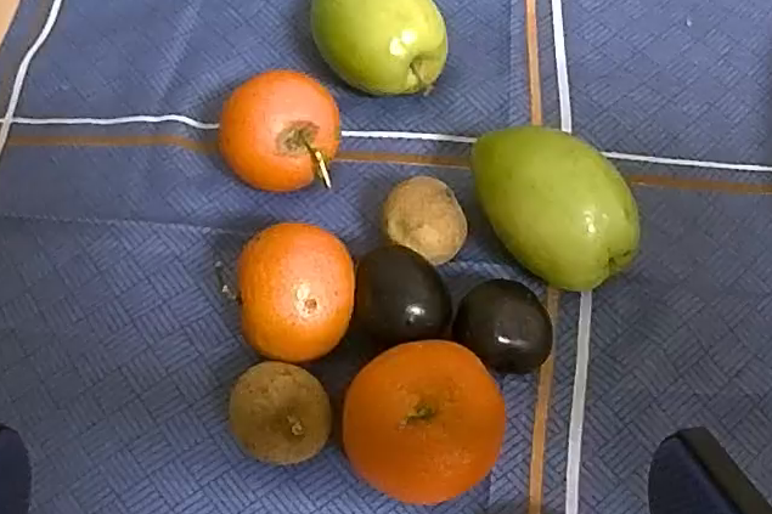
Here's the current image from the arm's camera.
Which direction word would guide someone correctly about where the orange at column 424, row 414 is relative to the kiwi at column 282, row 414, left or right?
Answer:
Right
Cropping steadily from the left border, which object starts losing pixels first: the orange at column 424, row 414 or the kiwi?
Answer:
The kiwi
